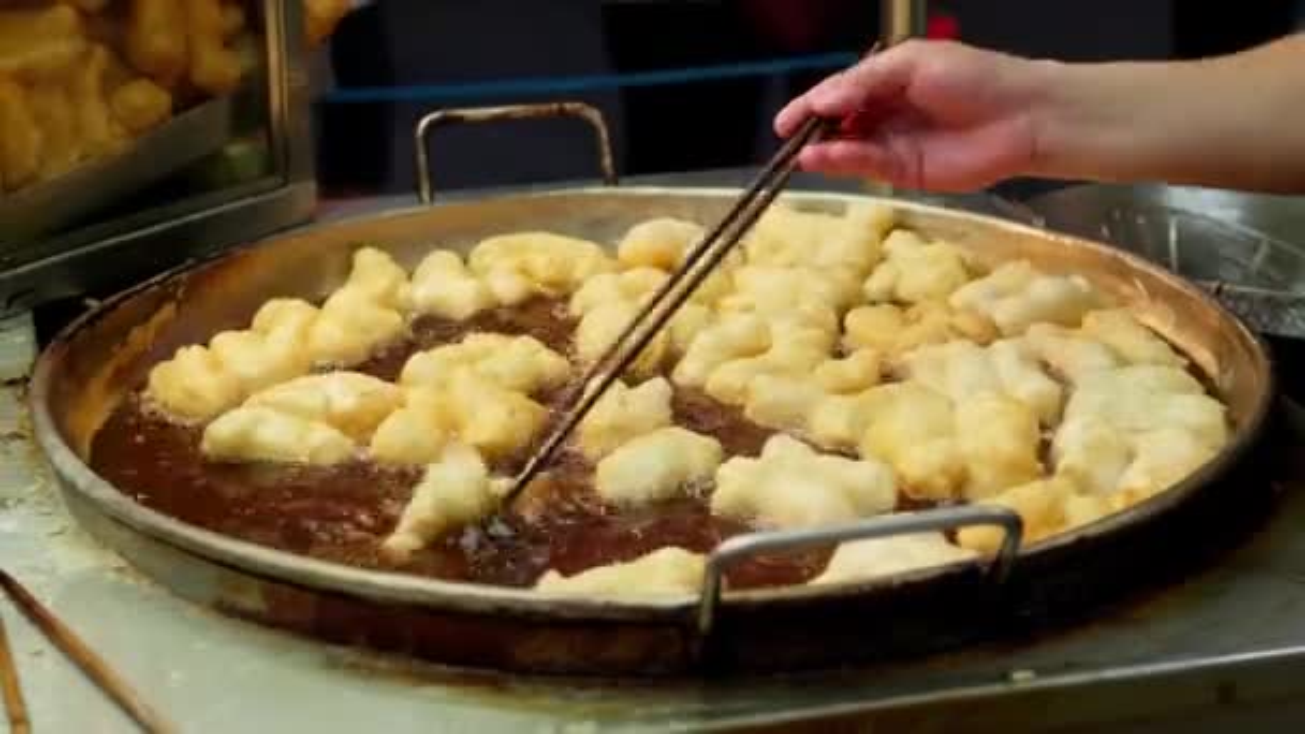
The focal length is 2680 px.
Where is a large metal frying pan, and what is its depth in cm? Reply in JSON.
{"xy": [640, 625], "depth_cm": 136.8}
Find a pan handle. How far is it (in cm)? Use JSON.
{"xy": [853, 535], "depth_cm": 132.6}
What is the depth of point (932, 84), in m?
1.783
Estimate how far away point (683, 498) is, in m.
1.590
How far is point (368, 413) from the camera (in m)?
1.692
